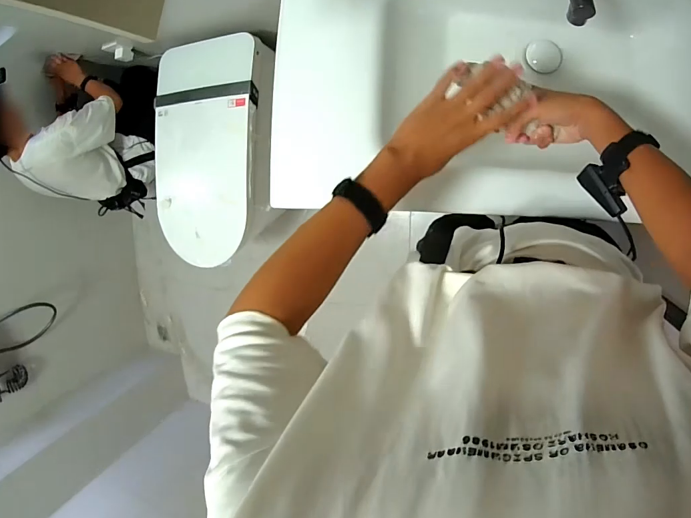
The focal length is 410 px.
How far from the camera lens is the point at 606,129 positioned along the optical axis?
0.37 meters

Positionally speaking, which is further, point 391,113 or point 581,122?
point 391,113

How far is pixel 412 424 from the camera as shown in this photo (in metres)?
0.28

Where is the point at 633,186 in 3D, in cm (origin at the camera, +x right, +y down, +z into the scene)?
(29.7, -7.4, 34.7)

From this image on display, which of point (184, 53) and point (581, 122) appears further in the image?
point (184, 53)

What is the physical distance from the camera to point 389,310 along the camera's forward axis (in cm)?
40.1

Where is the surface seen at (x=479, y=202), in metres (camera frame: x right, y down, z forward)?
(0.199, -0.084, 0.587)

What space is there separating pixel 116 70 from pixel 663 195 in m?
1.76

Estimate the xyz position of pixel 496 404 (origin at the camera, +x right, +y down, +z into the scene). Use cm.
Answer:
(10.2, 10.4, 26.2)

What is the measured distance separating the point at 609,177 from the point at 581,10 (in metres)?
0.21

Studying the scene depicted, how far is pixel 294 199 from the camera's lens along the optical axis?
659 millimetres

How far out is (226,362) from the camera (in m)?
0.36

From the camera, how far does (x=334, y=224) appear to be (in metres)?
0.42

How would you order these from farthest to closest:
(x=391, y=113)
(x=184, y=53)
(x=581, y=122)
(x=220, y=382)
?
1. (x=184, y=53)
2. (x=391, y=113)
3. (x=581, y=122)
4. (x=220, y=382)

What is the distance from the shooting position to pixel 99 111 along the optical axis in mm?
1096

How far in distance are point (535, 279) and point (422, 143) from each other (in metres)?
0.19

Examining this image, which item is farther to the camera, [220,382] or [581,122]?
[581,122]

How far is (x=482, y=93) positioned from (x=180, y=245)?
3.685 feet

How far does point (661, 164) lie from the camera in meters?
0.32

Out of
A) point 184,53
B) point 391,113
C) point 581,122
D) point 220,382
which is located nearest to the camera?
point 220,382

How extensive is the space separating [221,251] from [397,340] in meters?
0.97

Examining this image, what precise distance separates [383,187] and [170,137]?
3.321 ft

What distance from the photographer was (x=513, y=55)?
614 mm
